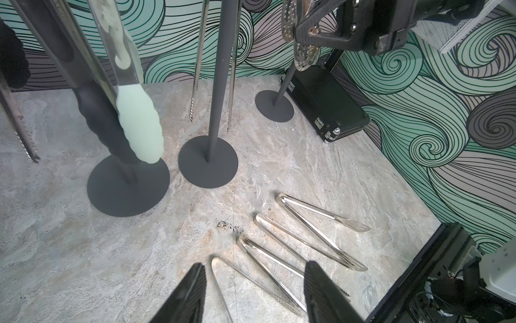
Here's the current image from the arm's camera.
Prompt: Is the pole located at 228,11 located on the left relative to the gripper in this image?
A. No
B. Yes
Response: B.

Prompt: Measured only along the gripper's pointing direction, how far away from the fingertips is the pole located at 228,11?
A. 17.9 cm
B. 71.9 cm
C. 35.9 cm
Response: A.

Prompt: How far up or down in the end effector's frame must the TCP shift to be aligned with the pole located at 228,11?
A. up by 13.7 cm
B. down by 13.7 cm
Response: A.

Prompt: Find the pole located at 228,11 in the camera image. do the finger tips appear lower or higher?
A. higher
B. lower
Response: B.

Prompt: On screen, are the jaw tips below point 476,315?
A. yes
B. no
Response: B.

